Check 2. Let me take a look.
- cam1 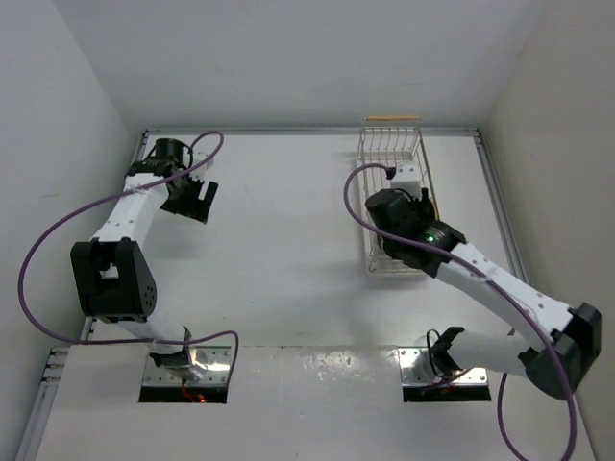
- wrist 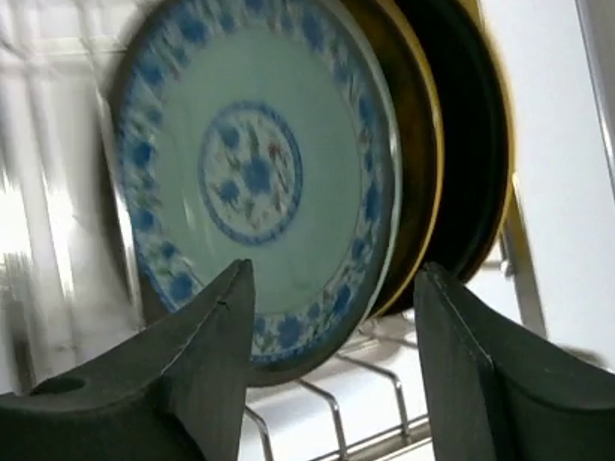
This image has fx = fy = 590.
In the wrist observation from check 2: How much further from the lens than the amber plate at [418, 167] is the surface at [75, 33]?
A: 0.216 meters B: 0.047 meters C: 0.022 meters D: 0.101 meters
D
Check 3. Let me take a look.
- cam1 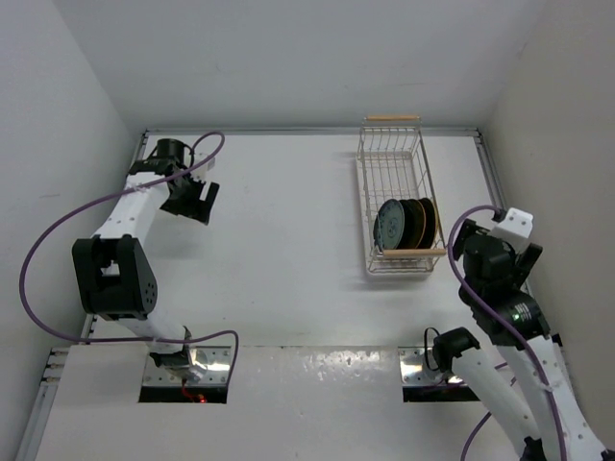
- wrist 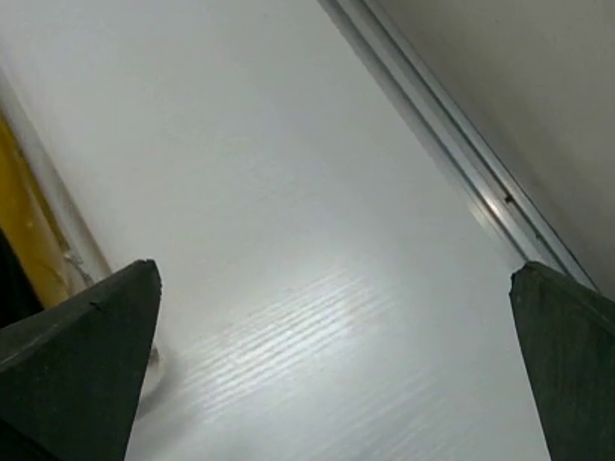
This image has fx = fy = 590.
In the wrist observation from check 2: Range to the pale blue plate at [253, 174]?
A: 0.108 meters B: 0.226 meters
B
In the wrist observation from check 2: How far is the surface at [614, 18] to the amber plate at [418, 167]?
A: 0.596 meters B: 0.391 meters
B
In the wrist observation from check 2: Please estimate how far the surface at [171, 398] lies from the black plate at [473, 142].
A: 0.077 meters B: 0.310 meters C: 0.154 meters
C
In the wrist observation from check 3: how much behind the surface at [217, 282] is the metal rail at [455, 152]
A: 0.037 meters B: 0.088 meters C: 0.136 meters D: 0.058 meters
D
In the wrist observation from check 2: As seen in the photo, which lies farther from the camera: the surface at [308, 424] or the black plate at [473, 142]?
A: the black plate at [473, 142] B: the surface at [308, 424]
B
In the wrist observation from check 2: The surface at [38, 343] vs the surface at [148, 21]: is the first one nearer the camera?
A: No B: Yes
A
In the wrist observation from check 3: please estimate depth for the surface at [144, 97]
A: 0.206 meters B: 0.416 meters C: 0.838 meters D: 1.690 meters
B
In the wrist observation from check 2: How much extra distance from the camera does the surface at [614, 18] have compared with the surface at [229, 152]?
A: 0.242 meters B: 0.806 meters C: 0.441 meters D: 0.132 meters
A
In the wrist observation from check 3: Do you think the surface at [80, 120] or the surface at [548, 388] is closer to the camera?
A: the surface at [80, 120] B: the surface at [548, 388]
B
